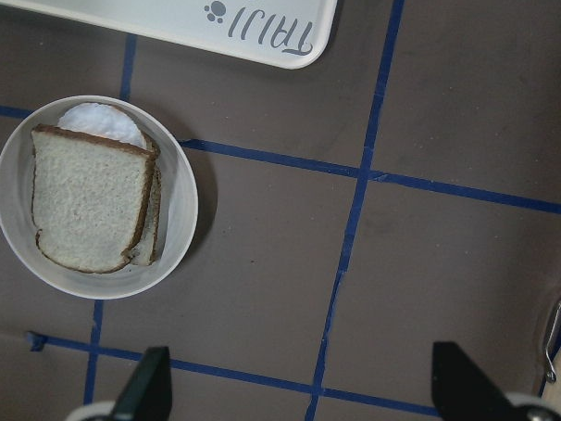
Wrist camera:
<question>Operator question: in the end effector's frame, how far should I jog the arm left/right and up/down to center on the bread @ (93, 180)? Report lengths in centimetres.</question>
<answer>left: 17 cm; up: 5 cm</answer>
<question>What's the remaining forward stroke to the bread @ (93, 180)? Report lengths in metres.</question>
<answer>0.24 m</answer>
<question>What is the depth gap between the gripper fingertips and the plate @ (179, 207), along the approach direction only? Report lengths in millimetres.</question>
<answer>271 mm</answer>
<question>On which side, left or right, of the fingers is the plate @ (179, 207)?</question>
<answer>left</answer>
